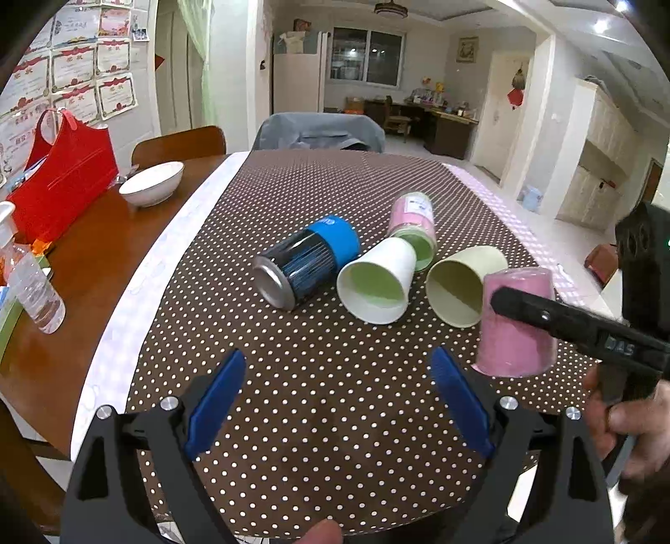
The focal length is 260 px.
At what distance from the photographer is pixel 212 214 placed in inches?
16.16

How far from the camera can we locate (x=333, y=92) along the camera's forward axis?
12.659 ft

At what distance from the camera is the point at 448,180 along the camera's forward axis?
611mm

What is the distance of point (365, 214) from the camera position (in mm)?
433

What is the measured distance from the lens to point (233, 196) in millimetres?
459

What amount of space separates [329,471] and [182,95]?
2.520 m

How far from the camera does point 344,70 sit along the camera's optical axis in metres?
3.566

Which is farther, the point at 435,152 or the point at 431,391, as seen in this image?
the point at 435,152

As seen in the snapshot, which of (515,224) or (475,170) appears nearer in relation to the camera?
(515,224)

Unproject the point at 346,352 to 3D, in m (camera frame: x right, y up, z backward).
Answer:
(0.009, -0.069, -0.240)

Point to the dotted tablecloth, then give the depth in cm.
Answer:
[318,398], 20.5 cm

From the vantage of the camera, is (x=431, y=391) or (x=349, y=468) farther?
(x=431, y=391)

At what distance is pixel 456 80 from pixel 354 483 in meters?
5.315

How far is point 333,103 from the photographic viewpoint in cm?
401.5

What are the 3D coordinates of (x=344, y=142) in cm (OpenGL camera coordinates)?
(2.9, 52.4, -88.0)

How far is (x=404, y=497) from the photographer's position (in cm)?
14.2

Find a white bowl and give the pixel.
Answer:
[153, 182]

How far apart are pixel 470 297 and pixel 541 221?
311.8 cm

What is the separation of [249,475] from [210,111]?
7.926ft
